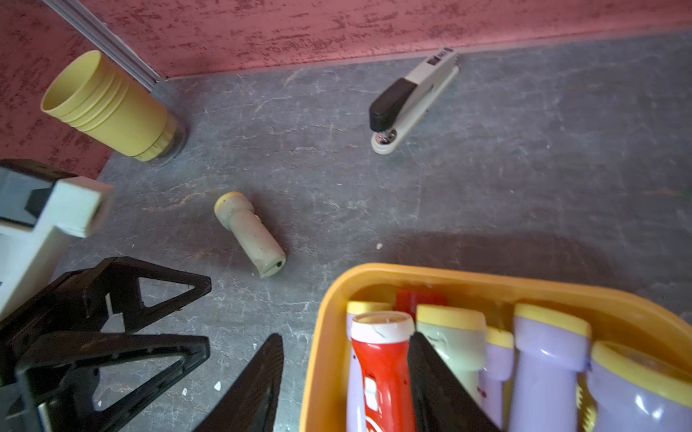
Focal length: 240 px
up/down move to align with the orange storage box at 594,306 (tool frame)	down 38 millimeters
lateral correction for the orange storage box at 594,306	right
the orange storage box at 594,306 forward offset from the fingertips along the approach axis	58 millimeters
